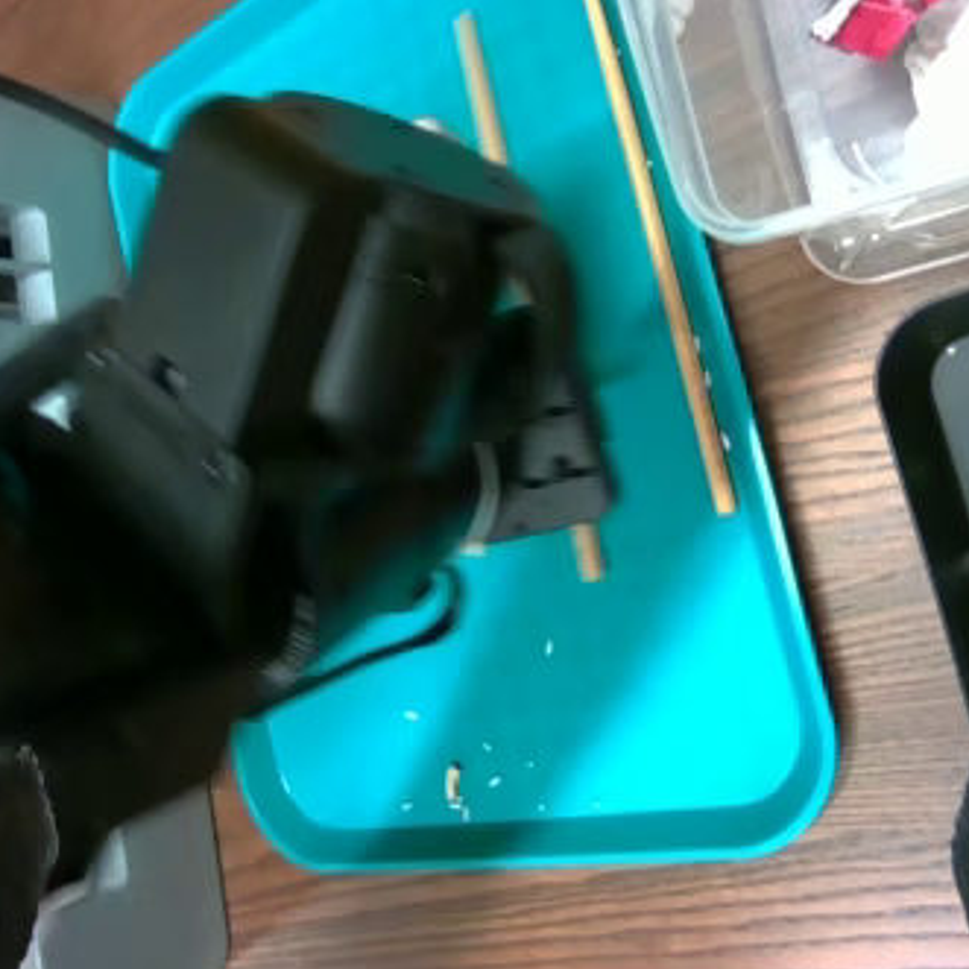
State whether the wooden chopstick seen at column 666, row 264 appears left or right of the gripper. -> Right
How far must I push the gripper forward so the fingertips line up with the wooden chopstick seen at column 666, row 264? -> ~281 millimetres
